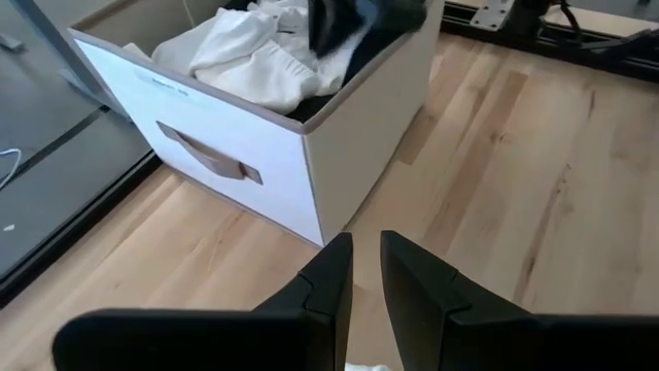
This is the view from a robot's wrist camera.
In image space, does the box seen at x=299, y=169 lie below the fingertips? no
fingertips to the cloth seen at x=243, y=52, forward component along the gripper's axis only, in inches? 10.9 inches
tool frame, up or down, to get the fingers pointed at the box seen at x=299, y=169 down
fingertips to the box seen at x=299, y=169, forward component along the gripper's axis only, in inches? 6.2 inches
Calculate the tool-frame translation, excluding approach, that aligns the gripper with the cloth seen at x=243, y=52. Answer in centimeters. 10.4 centimeters to the left, then 7.1 centimeters up
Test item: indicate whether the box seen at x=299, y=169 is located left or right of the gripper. left
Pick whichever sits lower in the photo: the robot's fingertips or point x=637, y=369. point x=637, y=369
